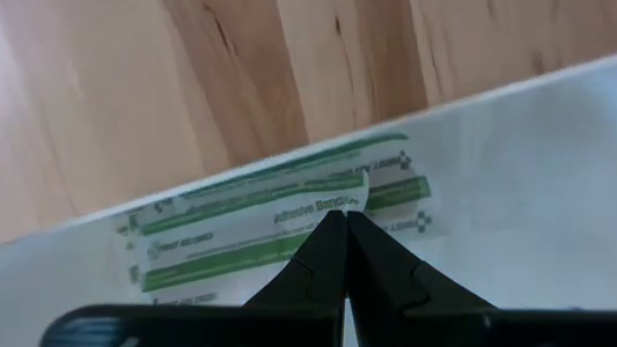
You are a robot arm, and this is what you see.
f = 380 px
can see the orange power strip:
nope
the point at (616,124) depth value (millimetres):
119
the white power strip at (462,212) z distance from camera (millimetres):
no white power strip visible
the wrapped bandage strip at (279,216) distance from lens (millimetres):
147
